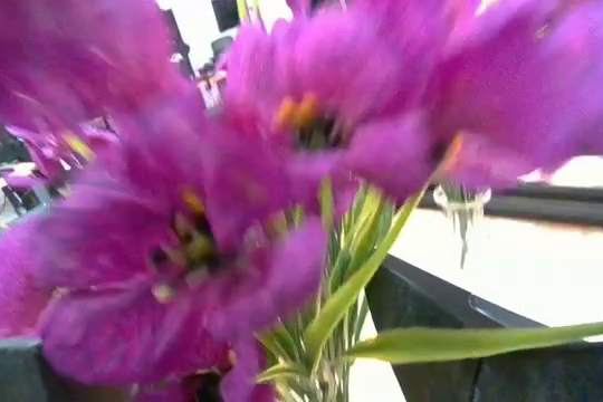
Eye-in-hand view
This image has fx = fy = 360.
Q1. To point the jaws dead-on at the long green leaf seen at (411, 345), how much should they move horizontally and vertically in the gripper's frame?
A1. Move 0.025 meters to the right and 0.001 meters down to align with the long green leaf seen at (411, 345).

